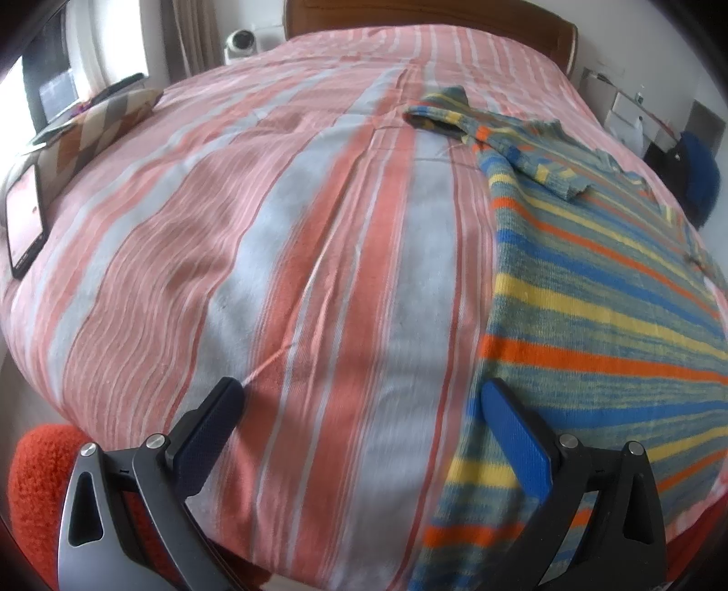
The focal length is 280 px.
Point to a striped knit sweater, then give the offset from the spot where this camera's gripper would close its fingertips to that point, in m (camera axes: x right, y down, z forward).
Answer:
[591, 291], offset (0.120, -0.040, -0.019)

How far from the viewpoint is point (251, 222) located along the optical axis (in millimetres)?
127

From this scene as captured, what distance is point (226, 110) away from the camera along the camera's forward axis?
0.246 meters

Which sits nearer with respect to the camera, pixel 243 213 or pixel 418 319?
pixel 418 319

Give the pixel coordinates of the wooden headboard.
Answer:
[427,17]

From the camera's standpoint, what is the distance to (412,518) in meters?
0.069

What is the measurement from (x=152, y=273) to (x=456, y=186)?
0.169 metres

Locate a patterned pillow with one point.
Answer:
(100, 122)

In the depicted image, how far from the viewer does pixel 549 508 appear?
38mm

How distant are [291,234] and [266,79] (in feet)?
1.423

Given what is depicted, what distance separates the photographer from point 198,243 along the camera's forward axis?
0.388 feet

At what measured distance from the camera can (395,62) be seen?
517 mm

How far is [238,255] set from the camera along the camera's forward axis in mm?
115

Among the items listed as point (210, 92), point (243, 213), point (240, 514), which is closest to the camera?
point (240, 514)

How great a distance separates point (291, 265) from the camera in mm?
113

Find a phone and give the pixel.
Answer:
(25, 218)

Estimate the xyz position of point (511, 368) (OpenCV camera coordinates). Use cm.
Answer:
(5.5, 2.5, 9.3)

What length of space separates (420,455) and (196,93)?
606mm

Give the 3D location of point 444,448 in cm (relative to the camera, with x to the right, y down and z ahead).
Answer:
(2.7, 4.8, 8.1)

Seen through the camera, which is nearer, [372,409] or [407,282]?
[372,409]

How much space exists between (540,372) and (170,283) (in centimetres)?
15.9
